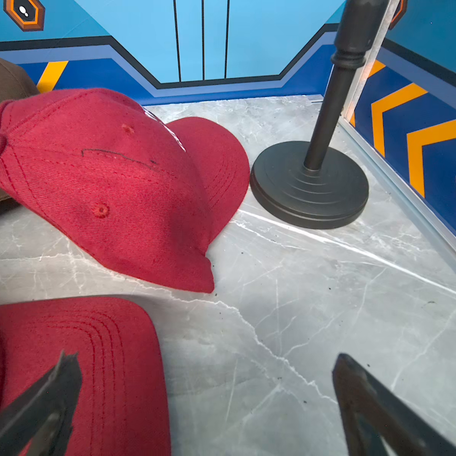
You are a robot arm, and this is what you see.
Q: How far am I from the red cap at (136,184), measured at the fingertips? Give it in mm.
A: 96 mm
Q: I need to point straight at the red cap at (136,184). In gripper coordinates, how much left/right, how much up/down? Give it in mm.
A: left by 41 mm, up by 41 mm
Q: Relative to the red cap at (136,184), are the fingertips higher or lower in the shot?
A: lower
